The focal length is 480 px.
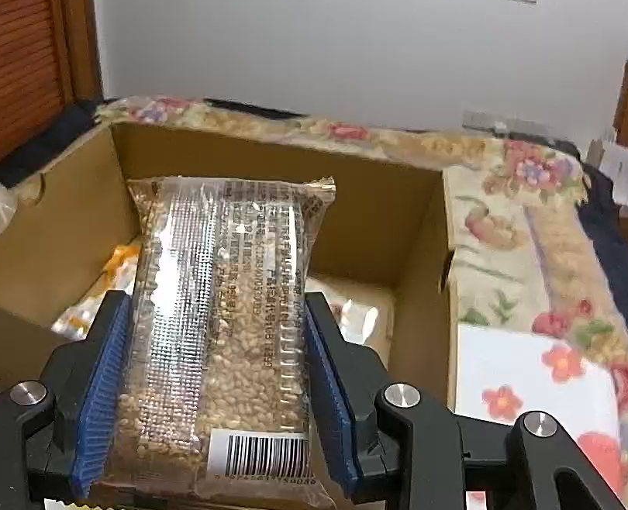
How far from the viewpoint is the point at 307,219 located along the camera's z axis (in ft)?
0.448

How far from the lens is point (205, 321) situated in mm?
108

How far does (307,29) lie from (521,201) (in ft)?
4.155

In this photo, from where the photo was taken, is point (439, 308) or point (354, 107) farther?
point (354, 107)

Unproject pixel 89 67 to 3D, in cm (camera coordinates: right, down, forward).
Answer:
(-104.8, -88.3, 195.0)

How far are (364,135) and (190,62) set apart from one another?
119.5 centimetres

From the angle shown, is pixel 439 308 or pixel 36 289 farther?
pixel 36 289

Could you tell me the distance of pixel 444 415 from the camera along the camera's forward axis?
0.081m

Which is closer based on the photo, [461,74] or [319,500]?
[319,500]

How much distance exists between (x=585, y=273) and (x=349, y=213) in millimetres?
747

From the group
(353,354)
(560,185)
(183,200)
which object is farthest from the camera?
(560,185)

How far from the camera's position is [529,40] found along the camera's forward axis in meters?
1.767

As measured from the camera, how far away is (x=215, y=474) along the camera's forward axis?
3.63 inches

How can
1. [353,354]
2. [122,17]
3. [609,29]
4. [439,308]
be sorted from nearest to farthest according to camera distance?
1. [353,354]
2. [439,308]
3. [609,29]
4. [122,17]

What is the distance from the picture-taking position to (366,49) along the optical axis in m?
1.926

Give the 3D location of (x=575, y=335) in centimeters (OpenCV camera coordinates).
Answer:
(47.8, 15.8, 76.5)

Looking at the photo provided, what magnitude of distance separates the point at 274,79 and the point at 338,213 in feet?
6.024

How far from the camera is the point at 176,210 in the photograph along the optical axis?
124 mm

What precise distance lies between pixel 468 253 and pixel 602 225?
44.4cm

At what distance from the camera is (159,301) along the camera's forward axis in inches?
4.32

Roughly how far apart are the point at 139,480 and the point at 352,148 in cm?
120.3

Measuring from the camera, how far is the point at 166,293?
0.364 ft

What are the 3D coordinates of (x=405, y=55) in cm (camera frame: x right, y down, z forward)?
(42.1, -83.4, 191.0)
